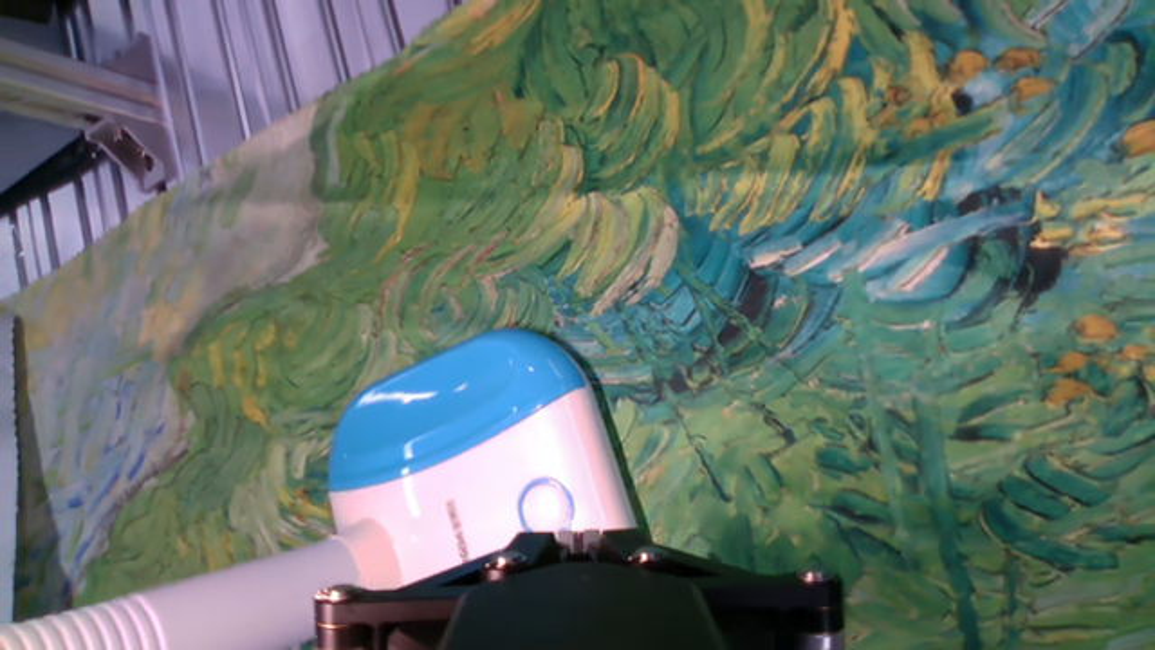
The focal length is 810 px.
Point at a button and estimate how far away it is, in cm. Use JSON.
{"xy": [547, 499], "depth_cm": 35.4}
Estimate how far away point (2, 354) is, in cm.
58.1
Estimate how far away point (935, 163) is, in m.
0.315
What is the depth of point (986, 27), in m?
0.307
